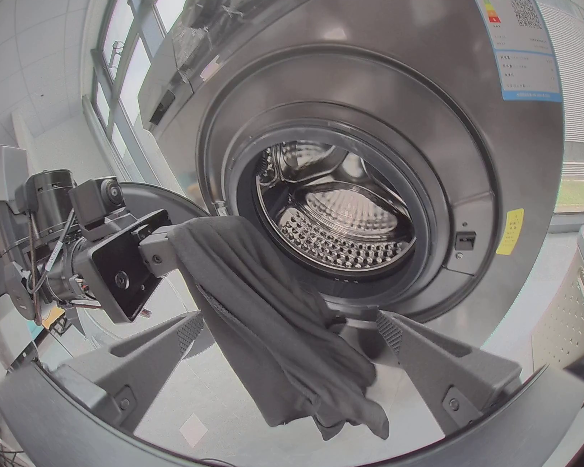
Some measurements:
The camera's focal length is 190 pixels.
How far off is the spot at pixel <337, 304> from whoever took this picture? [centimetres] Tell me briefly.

Around 35.3 cm.

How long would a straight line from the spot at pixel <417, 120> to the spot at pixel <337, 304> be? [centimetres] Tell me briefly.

Looks like 32.8 cm.

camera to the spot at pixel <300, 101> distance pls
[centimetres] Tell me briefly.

15.9 cm from the camera.

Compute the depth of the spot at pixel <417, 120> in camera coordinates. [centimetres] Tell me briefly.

The depth is 12.0 cm.

